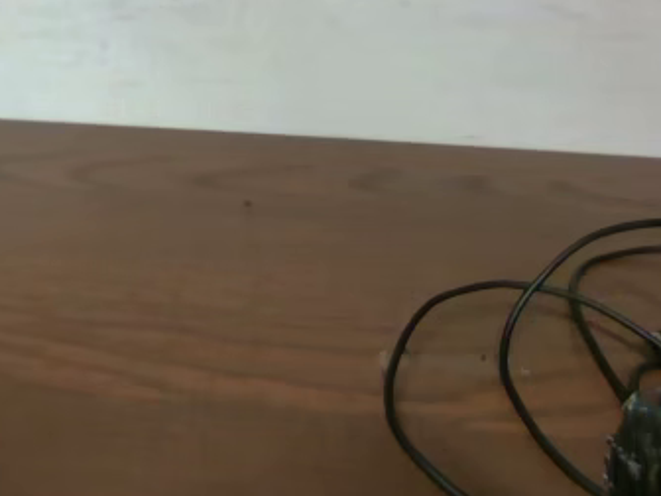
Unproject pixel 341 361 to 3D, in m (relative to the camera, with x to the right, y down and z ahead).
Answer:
(0.005, 0.062, 0.353)

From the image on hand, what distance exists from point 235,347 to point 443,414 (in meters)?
0.117

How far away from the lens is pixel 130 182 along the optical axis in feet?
1.695

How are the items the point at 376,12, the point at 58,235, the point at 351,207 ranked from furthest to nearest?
the point at 376,12
the point at 351,207
the point at 58,235

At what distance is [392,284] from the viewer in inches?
16.42

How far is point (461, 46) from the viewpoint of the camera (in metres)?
0.568

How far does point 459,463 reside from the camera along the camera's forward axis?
30.1 centimetres

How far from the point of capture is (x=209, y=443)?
29.8 cm

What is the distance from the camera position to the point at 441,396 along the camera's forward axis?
0.335 metres

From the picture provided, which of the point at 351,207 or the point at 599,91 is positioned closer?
the point at 351,207

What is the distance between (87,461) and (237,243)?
197mm

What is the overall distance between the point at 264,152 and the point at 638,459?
1.692ft

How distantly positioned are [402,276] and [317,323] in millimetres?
77

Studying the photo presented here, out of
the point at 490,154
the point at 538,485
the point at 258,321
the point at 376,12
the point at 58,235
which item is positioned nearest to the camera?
the point at 538,485

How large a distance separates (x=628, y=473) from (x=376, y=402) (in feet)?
0.803

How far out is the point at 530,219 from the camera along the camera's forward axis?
0.502m

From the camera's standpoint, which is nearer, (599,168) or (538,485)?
(538,485)

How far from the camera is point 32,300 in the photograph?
37.9 cm

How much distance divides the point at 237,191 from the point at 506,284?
0.221m

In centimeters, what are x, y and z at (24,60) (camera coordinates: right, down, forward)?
(-29.1, -17.9, 58.0)

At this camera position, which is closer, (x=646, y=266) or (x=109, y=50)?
(x=646, y=266)

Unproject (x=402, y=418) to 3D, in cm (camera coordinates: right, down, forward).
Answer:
(3.5, 8.4, 32.2)

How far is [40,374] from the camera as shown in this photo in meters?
0.327
